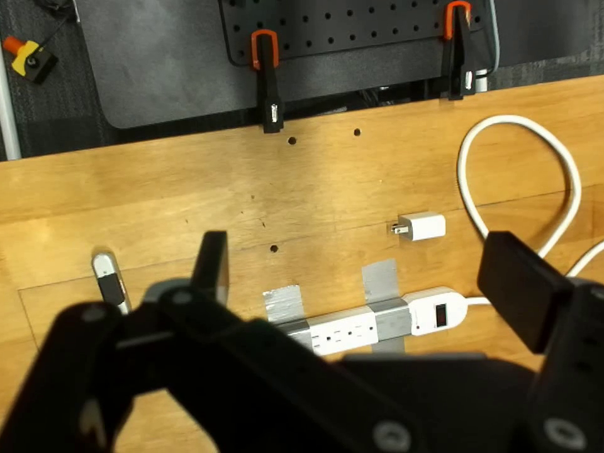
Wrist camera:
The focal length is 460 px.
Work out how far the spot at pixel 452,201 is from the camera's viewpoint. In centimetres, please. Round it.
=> roughly 61 centimeters
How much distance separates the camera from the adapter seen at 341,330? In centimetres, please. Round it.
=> roughly 59 centimeters
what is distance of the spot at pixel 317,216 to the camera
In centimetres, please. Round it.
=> roughly 58 centimeters
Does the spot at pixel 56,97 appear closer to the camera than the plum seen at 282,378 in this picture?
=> I can't find the plum in this picture.
